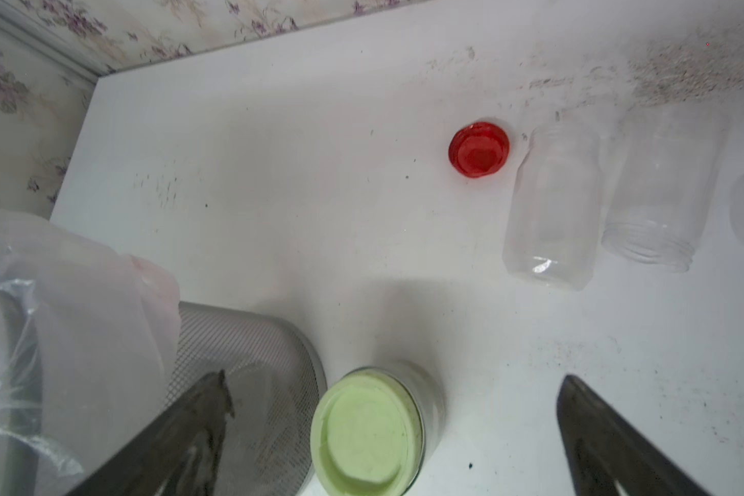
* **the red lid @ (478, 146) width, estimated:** 6.6 cm.
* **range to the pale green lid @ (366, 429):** 24.5 cm.
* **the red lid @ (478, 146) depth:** 38.8 cm.
